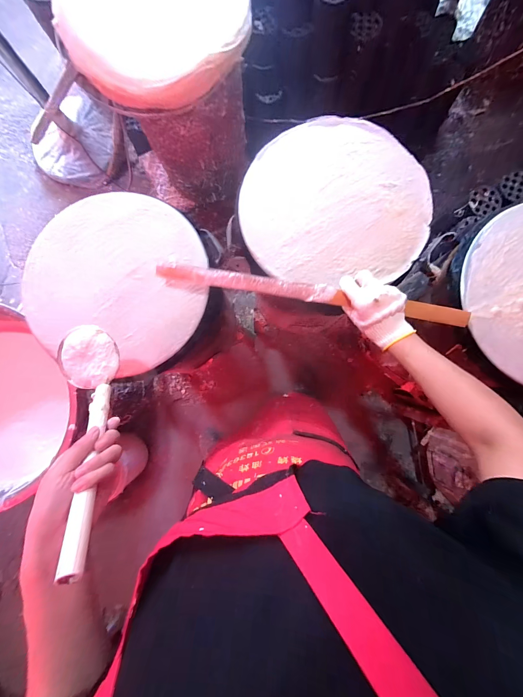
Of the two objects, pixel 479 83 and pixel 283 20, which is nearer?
pixel 283 20

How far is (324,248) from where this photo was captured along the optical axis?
1.749 ft

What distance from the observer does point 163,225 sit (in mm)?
543

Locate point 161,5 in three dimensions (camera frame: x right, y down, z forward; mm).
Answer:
(-204, -699, 551)

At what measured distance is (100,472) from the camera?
29.5 centimetres

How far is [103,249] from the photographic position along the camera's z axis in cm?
55.7

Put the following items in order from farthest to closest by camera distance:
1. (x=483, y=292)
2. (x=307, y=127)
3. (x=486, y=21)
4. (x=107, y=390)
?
(x=486, y=21), (x=307, y=127), (x=483, y=292), (x=107, y=390)

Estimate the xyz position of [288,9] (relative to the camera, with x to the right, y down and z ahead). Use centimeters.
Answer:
(8.0, -100.6, 80.1)

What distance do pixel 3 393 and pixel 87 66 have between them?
88.2 cm

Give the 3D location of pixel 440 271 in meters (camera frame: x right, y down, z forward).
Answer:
(0.402, -0.173, 0.607)

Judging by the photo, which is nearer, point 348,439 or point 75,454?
point 75,454

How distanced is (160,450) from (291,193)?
4.138 feet

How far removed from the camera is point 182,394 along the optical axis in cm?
132.9

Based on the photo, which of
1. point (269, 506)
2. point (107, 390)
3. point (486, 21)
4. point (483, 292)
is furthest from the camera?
point (486, 21)

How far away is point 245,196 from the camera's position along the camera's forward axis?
54.9 centimetres

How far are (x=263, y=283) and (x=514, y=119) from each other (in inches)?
74.16

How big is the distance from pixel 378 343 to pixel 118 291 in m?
0.505

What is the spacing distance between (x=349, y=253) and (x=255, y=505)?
1.532 feet

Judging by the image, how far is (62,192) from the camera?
142.0 centimetres

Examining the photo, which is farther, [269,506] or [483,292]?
[483,292]

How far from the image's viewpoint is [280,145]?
0.563 metres

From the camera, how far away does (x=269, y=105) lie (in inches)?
39.34

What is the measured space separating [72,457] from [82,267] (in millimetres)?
411
